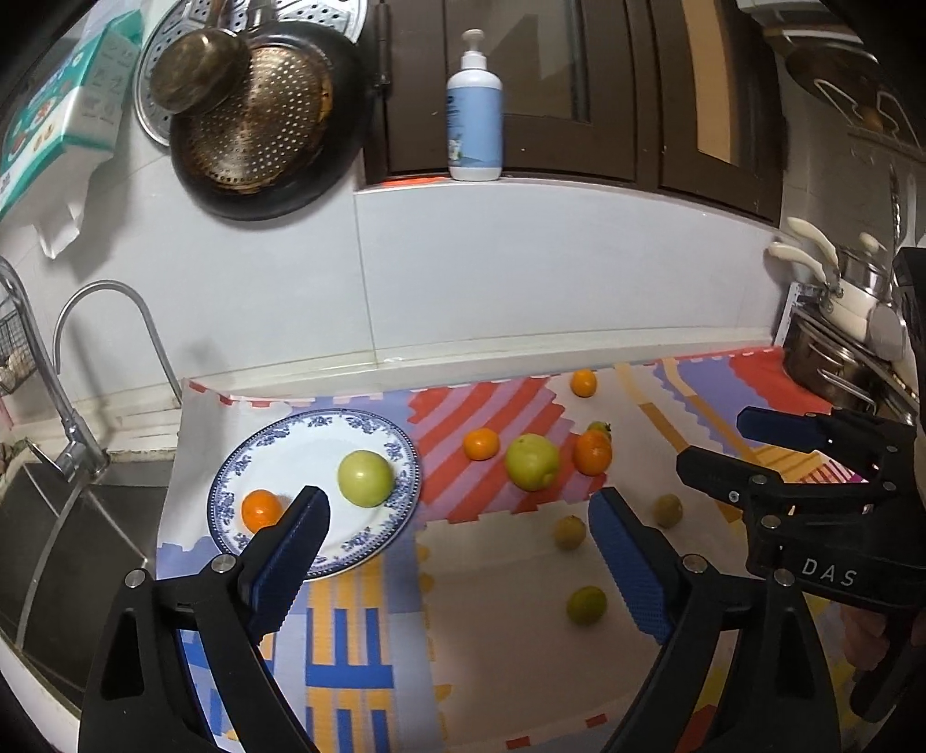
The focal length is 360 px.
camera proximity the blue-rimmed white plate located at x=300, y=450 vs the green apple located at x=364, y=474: The green apple.
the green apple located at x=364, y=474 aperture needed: 49 millimeters.
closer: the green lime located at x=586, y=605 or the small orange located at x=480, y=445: The green lime.
